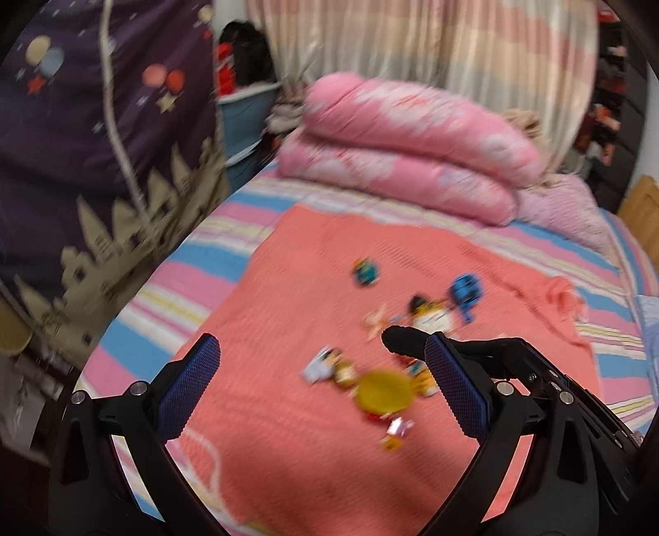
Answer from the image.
what depth is the shared toy-strewn coral blanket at <288, 297> at
A rough figure will do. Use a full sentence.
Answer:
The camera is 0.42 meters from the shared toy-strewn coral blanket at <288, 297>.
Camera distance of the point at <434, 168>? A rough figure will do. Tell me briefly.
Answer:
About 0.57 meters.
How far off is the point at <132, 203> from whoever took this picture? A rough figure will do. Tell me briefly.
Answer:
Depth: 0.70 meters.
At what distance from the camera does the point at <444, 66> appear? A rough figure will do. Tell me briefly.
Answer:
Somewhere near 0.93 meters.
Distance of the point at <305, 459> from the lens? A rough figure will do. Tell me briefly.
Answer:
The camera is 0.24 meters from the point at <305, 459>.
Estimate the distance between the camera and the point at <328, 361>. A rough figure will do. Tell me briefly.
Answer:
About 0.33 meters.
What's the depth of the point at <459, 379> in this frame? A rough figure will do. Tell me briefly.
Answer:
Depth: 0.08 meters.
What distance separates the point at <459, 379> from the shared toy-strewn coral blanket at <288, 297>? A rough figure will do. Tell me briefly.
Answer:
~0.36 meters
